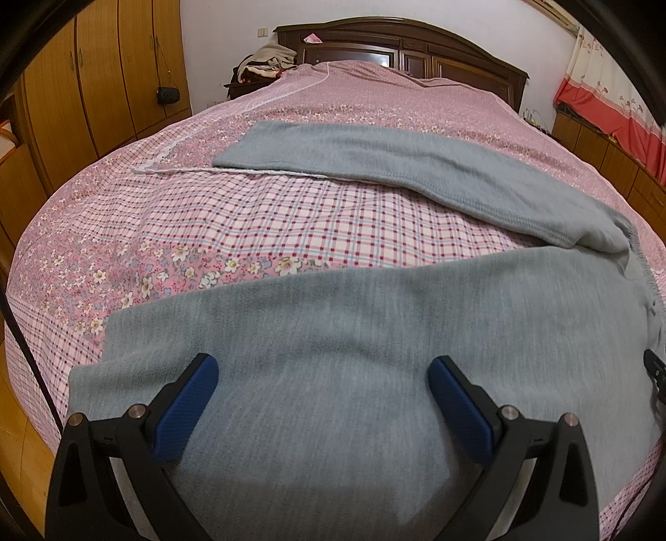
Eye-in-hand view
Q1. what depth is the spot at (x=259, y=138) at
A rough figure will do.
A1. 24 cm

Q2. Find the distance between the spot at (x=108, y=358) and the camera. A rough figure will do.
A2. 10 cm

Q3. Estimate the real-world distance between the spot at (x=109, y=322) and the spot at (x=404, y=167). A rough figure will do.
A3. 24 cm

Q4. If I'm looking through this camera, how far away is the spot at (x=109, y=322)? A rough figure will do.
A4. 11 cm

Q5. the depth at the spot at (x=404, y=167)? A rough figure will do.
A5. 19 cm

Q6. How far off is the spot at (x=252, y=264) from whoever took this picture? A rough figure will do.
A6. 12 cm

